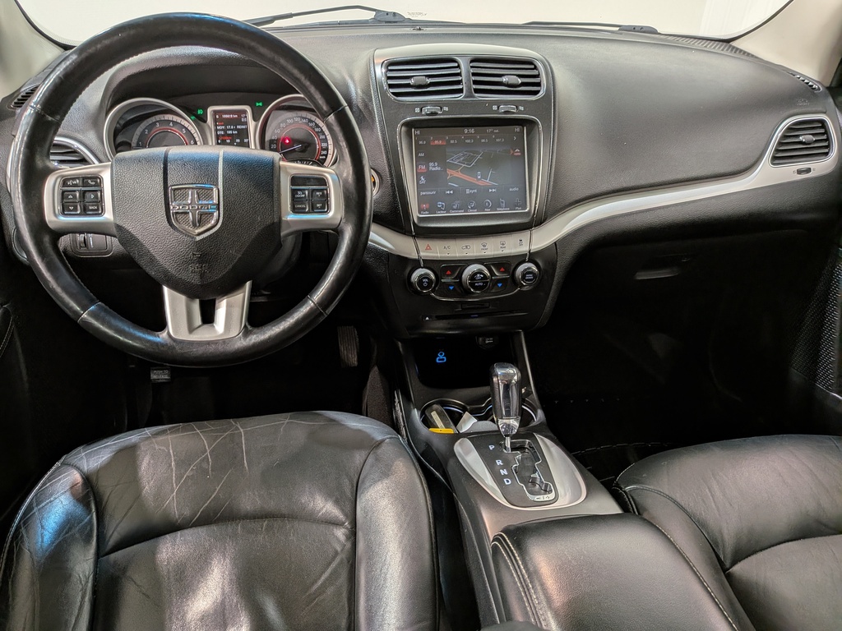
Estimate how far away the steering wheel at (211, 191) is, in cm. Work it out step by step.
Edges: (8, 189), (370, 189)
Actual span ≈ 41.2 cm
Span in the image = 370 − 8 = 362 px
Focal length ≈ 580 px
Distance from the camera = focal length × actual span ÷ span in the image = 580 × 41.2 ÷ 362 = 66.0 cm
